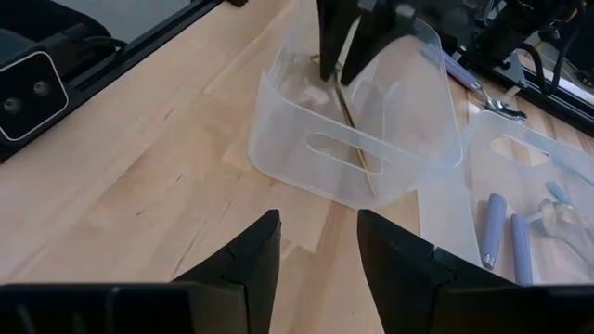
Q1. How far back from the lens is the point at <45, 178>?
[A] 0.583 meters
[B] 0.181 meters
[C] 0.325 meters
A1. B

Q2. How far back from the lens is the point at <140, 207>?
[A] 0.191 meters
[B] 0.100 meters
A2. A

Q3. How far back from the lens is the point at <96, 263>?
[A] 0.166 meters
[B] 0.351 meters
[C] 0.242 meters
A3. A

